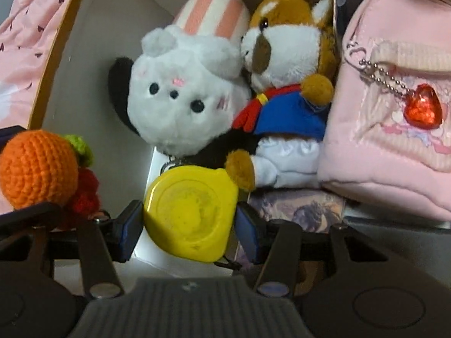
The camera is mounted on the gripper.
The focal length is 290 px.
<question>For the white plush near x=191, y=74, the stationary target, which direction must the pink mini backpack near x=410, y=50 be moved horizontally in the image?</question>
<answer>Left</answer>
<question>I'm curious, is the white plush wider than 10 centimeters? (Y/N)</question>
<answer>N</answer>
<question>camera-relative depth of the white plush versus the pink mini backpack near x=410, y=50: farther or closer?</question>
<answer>Farther</answer>
